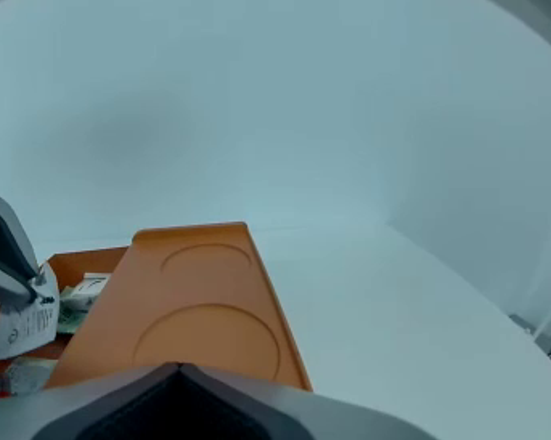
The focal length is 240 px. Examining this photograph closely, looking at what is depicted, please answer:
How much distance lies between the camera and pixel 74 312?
185 mm

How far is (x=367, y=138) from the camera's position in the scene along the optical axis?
47.9 centimetres

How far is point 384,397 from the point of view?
0.173m

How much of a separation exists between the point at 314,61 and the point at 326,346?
436 millimetres

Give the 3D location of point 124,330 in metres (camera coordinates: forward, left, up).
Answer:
(0.122, 0.091, -0.070)

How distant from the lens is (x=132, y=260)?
0.664 ft

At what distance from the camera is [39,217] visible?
360 mm

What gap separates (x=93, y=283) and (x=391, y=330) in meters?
0.340

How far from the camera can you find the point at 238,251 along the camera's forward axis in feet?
0.757

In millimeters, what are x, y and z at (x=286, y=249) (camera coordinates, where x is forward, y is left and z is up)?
(406, -19, -48)

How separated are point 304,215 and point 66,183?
1.585ft

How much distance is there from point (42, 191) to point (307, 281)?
53.2 centimetres

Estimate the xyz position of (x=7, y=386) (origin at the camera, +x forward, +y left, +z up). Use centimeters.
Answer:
(9.4, 21.6, -14.5)

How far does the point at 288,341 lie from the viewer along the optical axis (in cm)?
13.0

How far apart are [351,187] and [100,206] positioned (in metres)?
0.499

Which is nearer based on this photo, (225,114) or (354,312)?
(354,312)

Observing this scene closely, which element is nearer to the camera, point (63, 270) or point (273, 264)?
point (63, 270)

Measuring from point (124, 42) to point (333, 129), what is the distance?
401 millimetres

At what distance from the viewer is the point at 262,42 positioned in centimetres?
38.2

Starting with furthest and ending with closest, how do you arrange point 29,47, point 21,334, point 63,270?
point 29,47
point 63,270
point 21,334

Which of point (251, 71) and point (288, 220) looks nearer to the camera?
point (251, 71)

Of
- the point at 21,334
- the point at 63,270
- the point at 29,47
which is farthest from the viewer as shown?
the point at 29,47

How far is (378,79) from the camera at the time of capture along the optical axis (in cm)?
44.8
